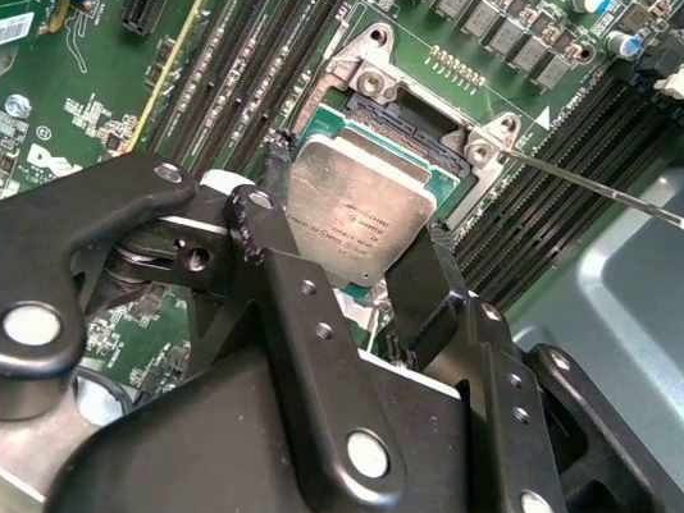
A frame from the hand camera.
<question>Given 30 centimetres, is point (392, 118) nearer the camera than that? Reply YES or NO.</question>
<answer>YES</answer>
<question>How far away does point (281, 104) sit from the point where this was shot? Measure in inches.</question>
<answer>6.7</answer>
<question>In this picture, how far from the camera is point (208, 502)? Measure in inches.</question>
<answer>2.2</answer>
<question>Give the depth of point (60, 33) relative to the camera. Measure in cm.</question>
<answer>15.4</answer>
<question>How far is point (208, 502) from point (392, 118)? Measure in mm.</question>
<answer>143</answer>
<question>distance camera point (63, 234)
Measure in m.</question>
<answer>0.074</answer>
